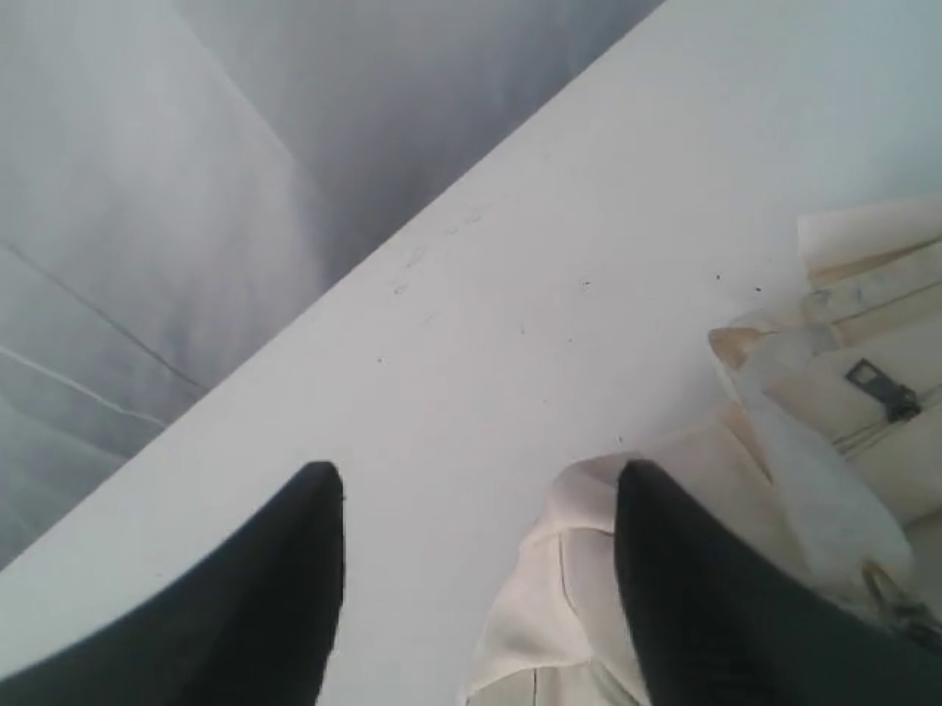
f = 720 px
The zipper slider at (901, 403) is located two hundred thirty millimetres from the end effector's fingertips.
